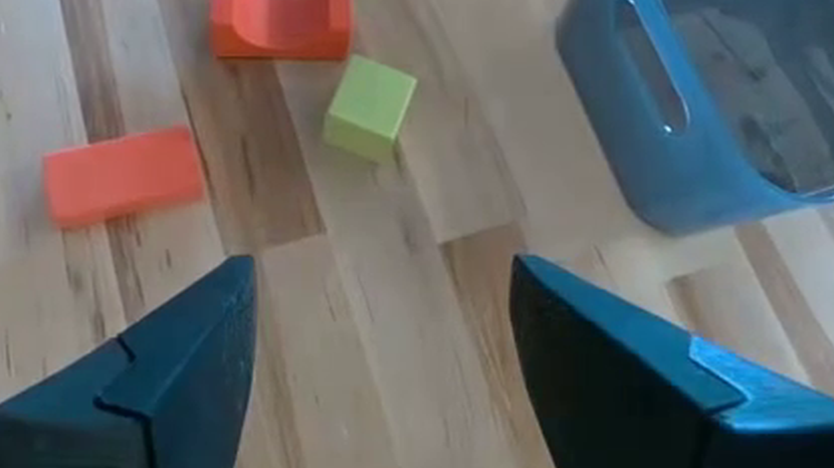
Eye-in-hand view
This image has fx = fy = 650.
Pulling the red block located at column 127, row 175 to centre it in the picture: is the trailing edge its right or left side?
left

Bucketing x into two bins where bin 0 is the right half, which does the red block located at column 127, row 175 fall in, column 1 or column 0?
column 1

